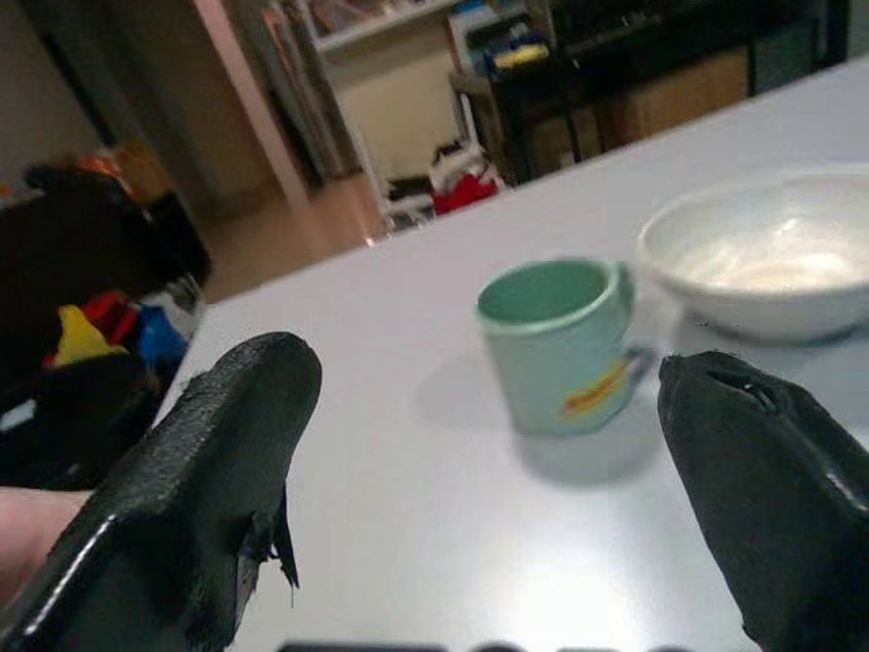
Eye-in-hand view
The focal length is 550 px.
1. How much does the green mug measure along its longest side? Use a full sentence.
From one end to the other, the green mug is roughly 10.8 centimeters.
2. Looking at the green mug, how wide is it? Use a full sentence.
The width of the green mug is 7.5 centimeters.
